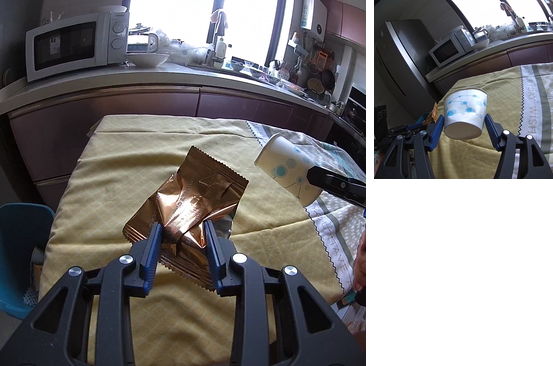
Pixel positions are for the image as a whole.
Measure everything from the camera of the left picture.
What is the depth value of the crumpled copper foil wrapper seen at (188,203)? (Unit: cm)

13.7

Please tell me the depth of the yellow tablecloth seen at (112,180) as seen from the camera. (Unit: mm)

221

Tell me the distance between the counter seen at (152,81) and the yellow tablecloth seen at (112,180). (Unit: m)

0.424

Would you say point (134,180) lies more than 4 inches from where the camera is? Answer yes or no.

Yes

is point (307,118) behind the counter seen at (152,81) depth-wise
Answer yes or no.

Yes

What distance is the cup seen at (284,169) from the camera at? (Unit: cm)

15.1

